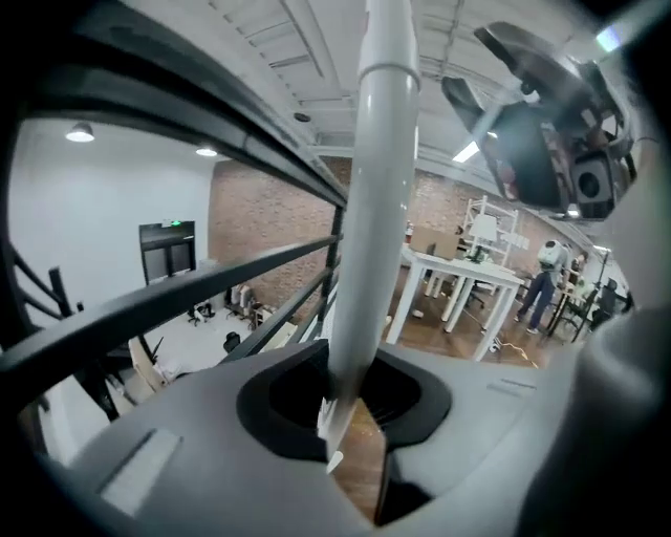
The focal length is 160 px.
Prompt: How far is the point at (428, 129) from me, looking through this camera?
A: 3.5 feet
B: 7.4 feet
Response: B: 7.4 feet

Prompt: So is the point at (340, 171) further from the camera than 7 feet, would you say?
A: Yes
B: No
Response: A: Yes

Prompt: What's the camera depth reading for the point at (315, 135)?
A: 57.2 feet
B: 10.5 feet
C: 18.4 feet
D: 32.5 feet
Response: B: 10.5 feet

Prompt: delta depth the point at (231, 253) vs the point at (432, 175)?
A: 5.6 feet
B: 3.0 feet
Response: A: 5.6 feet

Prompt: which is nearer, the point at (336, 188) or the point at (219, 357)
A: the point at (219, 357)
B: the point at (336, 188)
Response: B: the point at (336, 188)

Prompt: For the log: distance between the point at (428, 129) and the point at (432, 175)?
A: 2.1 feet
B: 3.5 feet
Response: B: 3.5 feet

